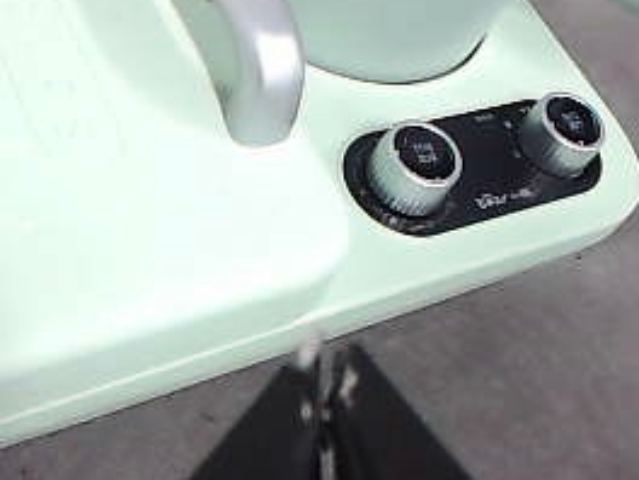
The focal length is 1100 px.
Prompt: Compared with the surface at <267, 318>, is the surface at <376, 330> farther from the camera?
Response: Yes

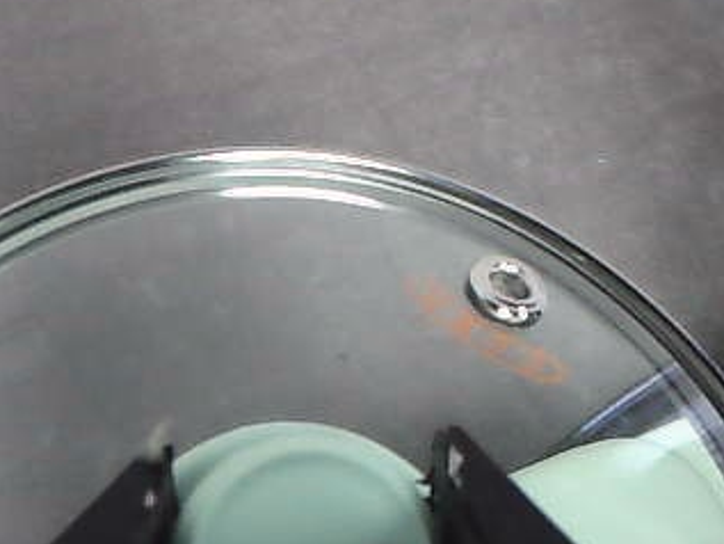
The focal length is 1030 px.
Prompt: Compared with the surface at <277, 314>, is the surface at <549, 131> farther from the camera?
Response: Yes

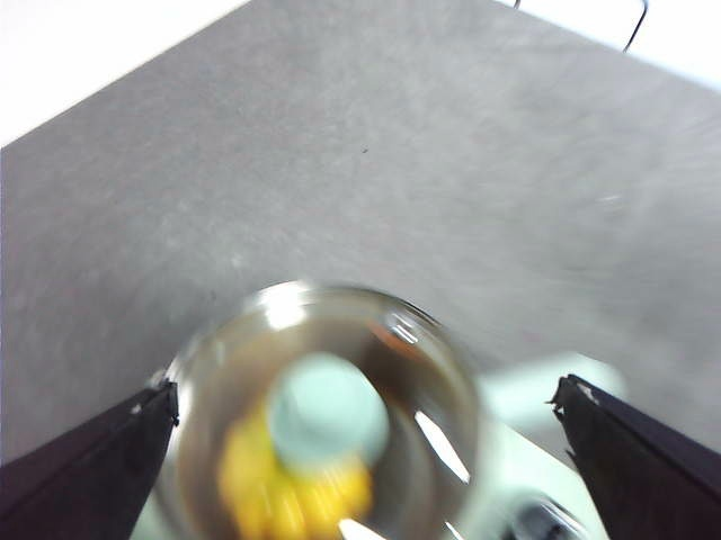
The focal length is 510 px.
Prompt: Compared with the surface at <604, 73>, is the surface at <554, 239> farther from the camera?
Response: No

